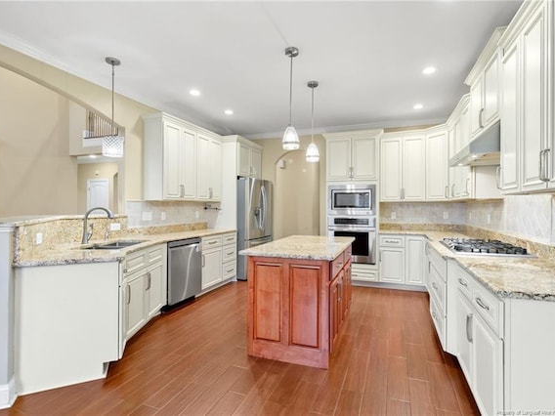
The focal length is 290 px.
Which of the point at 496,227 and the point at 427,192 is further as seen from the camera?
the point at 427,192

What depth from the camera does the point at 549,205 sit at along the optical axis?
213 centimetres

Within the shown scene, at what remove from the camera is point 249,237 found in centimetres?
522

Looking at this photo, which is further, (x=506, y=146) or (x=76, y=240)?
(x=76, y=240)

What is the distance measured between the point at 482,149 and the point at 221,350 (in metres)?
2.88

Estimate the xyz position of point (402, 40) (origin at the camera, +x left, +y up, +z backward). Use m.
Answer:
(-1.12, 1.51, -2.61)

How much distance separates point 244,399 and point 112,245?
2136 millimetres

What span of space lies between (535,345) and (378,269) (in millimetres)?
3398

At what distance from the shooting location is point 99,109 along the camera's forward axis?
3575mm

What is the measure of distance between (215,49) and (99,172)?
730 centimetres

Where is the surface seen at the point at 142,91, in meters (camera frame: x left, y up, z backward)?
(1.77, 1.53, -3.93)

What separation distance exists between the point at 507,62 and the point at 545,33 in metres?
0.56

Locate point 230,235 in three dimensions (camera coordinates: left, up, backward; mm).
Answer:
(792, -471, -5002)

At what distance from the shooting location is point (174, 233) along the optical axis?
4.40 meters

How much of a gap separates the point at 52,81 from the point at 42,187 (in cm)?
497

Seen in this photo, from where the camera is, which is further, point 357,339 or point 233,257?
point 233,257

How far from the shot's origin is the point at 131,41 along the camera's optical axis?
2744 mm

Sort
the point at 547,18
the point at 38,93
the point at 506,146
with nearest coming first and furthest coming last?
1. the point at 547,18
2. the point at 506,146
3. the point at 38,93

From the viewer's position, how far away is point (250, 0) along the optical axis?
2160 mm

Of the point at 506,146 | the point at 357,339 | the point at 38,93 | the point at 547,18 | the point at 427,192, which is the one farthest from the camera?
the point at 38,93

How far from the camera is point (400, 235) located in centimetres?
454

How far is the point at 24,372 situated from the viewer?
6.99ft

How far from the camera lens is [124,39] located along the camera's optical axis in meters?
2.72
